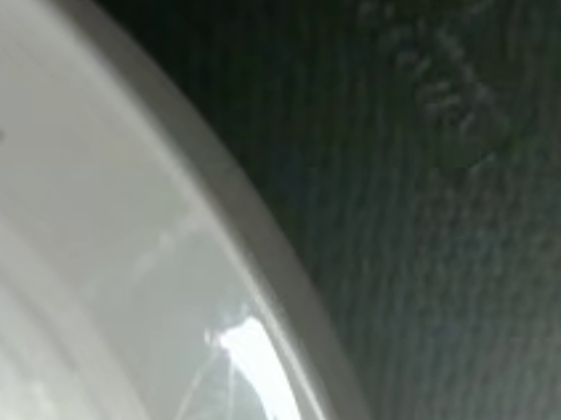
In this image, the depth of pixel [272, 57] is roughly 0.20 m.
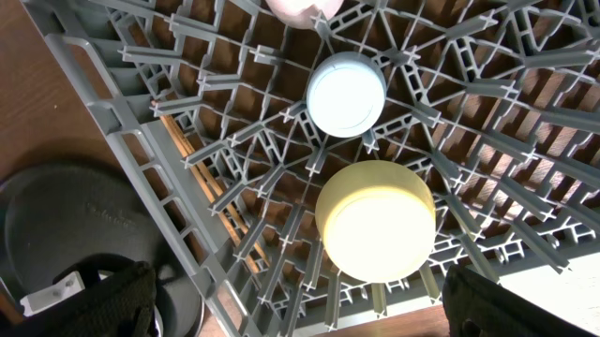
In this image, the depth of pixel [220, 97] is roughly 0.34 m.
